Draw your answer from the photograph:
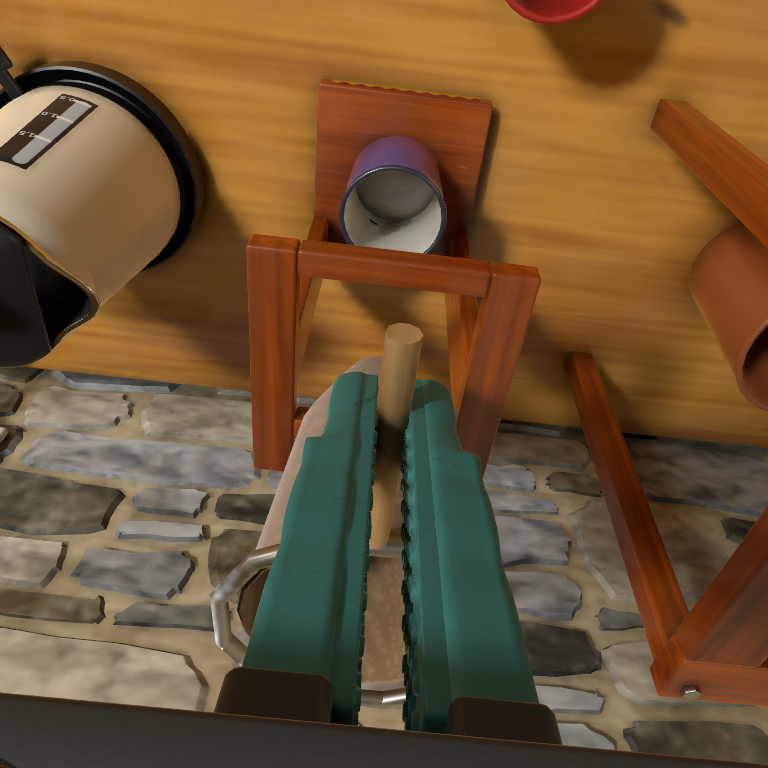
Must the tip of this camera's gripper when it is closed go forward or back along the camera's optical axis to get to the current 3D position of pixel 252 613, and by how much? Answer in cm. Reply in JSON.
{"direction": "forward", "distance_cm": 5.3}

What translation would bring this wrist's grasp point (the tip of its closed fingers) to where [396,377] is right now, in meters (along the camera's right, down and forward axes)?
(0.001, -0.007, -0.031)

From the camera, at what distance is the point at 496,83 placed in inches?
19.90

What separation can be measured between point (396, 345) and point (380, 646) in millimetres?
158

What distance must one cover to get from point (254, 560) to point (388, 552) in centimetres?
4.0

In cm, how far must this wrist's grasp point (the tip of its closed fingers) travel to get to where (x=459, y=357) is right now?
27.7

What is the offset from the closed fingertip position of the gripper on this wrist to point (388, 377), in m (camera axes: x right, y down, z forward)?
(-0.001, -0.007, -0.030)

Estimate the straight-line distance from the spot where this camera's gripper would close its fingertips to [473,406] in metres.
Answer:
0.184

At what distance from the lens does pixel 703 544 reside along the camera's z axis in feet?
2.036

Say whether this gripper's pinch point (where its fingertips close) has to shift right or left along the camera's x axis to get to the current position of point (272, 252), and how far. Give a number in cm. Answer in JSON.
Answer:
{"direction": "left", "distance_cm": 5.4}

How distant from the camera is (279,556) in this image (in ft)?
0.311

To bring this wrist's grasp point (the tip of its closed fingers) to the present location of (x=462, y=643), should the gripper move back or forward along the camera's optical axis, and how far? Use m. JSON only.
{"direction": "back", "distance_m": 0.086}

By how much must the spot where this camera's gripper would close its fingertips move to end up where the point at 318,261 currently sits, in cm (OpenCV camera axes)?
(-3.2, -6.3, 12.7)

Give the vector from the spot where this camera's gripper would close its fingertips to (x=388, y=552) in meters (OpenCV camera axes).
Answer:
(0.000, 0.042, 0.010)

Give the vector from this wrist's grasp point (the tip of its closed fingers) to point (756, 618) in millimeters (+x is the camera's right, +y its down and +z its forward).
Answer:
(202, 123, 176)

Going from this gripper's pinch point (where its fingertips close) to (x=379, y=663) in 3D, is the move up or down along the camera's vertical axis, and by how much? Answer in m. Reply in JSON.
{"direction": "down", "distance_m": 0.101}

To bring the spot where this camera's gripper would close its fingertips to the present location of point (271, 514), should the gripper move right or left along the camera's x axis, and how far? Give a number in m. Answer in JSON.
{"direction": "left", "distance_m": 0.042}

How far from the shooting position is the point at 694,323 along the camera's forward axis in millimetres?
635

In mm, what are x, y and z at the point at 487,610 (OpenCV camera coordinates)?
(15, 32, 88)
